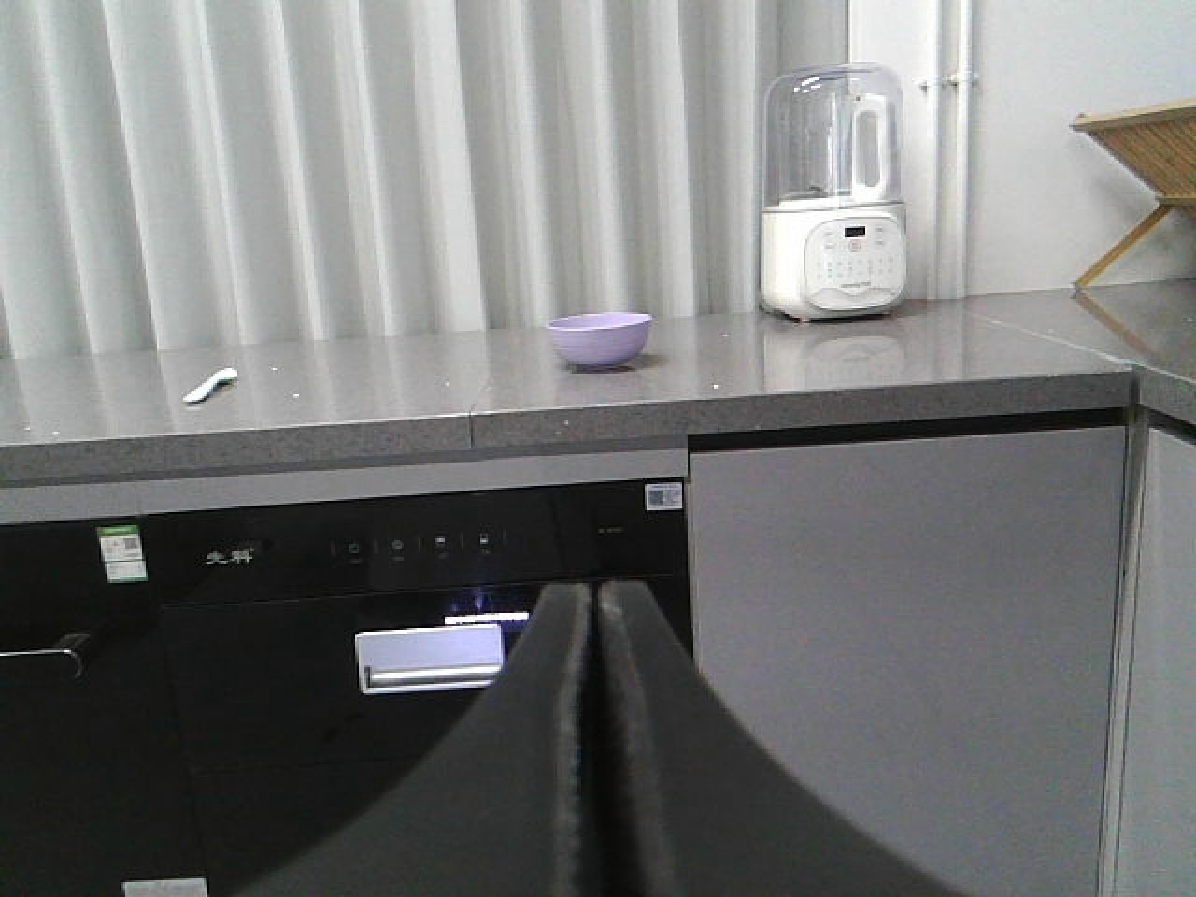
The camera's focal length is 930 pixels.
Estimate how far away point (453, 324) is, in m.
1.57
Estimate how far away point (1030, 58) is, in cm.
145.4
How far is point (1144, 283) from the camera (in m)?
1.50
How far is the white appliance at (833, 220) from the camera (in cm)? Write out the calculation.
Real size ≈ 35.8 cm
Edges: (833, 66), (833, 316)
Size in pixels = 316 − 66 = 250 px
Distance from the camera = focal length × real size / size in pixels = 930 × 35.8 / 250 = 133.2 cm
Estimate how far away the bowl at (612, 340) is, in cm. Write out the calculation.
Real size ≈ 11.2 cm
Edges: (552, 340), (645, 340)
Size in pixels = 645 − 552 = 93 px
Distance from the camera = focal length × real size / size in pixels = 930 × 11.2 / 93 = 112.0 cm
